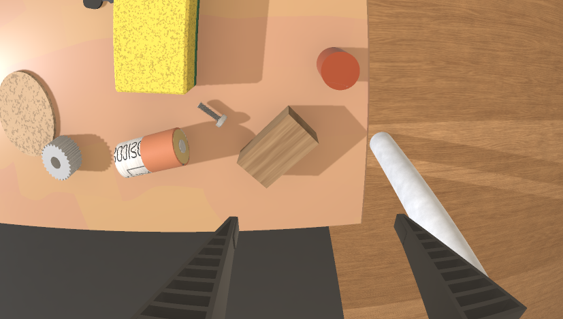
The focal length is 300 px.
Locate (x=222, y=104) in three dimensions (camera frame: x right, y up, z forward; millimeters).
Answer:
(-49, 46, 243)

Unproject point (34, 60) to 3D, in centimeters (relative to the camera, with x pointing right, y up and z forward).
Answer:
(-24.8, 10.0, 21.8)

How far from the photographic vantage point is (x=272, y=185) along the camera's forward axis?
0.912 feet

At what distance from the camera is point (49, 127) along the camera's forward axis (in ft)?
0.81

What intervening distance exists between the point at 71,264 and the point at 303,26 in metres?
0.83

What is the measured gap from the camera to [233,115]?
24.8 centimetres

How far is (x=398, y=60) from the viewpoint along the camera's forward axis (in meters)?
0.94

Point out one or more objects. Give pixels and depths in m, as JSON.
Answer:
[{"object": "sponge", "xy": [155, 44], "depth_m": 0.192}, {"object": "key", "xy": [96, 1], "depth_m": 0.197}, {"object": "coaster", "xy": [26, 112], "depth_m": 0.239}, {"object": "block", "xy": [278, 147], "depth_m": 0.235}, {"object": "cylinder", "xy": [338, 68], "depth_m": 0.198}, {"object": "gear", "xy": [65, 155], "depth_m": 0.241}]

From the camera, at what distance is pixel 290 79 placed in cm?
23.4

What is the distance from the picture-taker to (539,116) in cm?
100.5

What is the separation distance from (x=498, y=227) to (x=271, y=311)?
55.29 inches

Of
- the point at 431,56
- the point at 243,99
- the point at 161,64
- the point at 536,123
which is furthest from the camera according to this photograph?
the point at 536,123

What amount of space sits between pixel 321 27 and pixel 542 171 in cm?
160.7

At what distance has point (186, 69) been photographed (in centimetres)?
20.3

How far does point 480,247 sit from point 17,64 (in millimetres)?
1868

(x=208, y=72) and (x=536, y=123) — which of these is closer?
(x=208, y=72)

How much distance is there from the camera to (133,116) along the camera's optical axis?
0.25 metres

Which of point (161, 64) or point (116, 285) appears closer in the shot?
point (161, 64)
